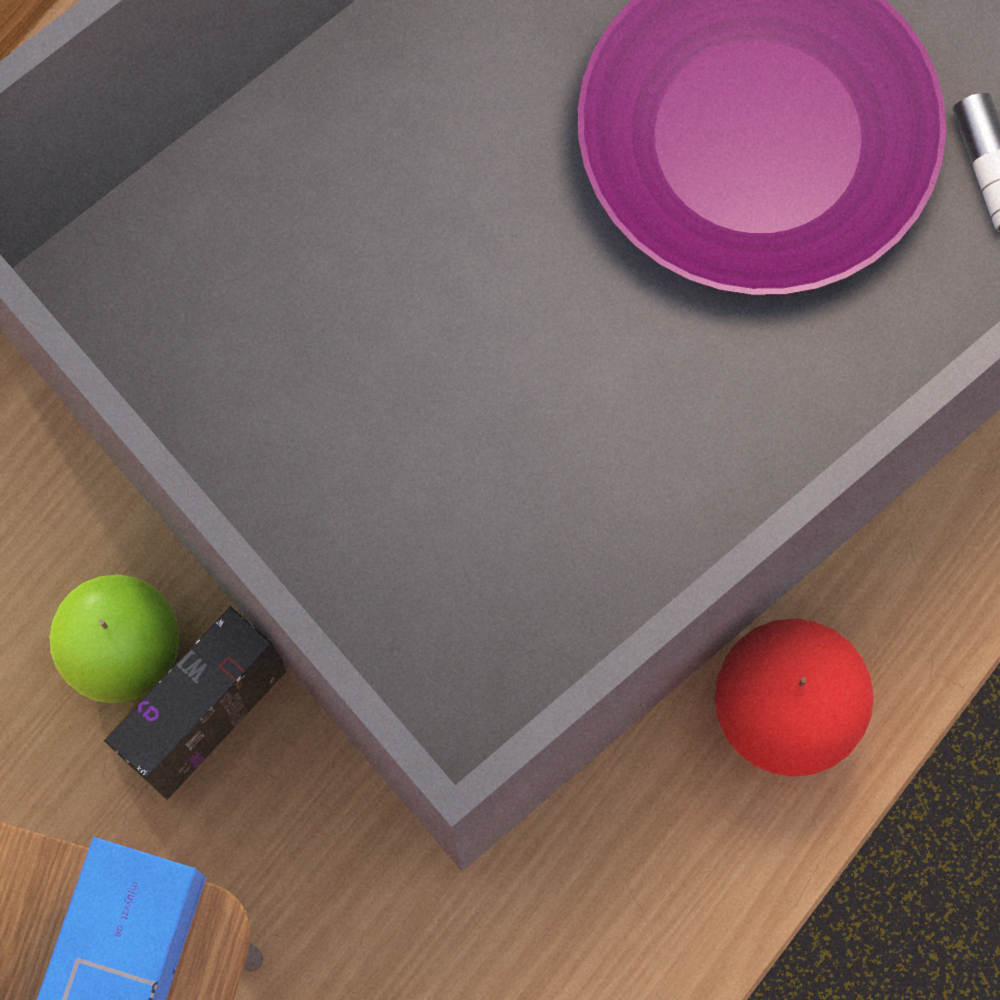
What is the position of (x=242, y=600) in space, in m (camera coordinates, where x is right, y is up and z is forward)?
(-0.121, -0.047, 1.166)

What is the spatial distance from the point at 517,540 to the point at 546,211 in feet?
0.58

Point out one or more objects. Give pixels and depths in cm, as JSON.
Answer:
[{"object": "box", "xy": [197, 703], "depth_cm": 115.9}]

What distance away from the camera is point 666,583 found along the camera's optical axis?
124.0cm

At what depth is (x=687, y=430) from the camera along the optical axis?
1260 mm

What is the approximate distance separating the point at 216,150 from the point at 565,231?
18.8 centimetres

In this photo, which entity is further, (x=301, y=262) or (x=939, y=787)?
(x=939, y=787)

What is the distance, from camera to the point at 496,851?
121.0 cm

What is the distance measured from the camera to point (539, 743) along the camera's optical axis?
1.05m

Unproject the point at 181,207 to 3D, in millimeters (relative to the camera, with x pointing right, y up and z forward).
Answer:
(-165, 152, 1294)

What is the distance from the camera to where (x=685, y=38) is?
51.39 inches

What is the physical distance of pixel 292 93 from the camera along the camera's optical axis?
130.9 cm

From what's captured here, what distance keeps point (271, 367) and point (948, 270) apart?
1.152 ft

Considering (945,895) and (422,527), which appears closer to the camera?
(422,527)

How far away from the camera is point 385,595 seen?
4.068 ft

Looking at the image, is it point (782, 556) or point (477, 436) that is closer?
point (782, 556)

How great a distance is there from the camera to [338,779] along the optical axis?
1.22 meters

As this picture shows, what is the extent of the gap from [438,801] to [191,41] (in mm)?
415
